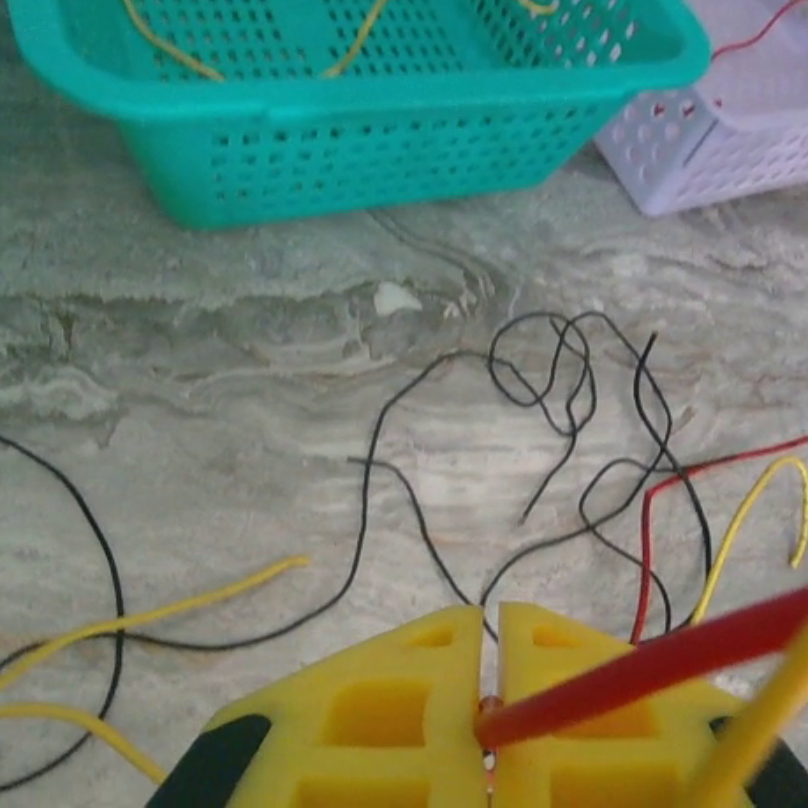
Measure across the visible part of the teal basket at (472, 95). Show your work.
Actual span ≈ 19.8 cm
Edges: (67, 95), (632, 95)
Apparent span = 632 − 67 = 565 px
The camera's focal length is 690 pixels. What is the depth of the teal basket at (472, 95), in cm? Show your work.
Distance = focal length × actual span ÷ apparent span = 690 × 19.8 ÷ 565 = 24.2 cm
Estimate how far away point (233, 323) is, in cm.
28.9
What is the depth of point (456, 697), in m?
0.067
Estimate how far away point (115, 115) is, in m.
0.197
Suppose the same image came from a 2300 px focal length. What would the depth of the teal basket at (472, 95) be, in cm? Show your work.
Distance = focal length × actual span ÷ apparent span = 2300 × 19.8 ÷ 565 = 80.6 cm
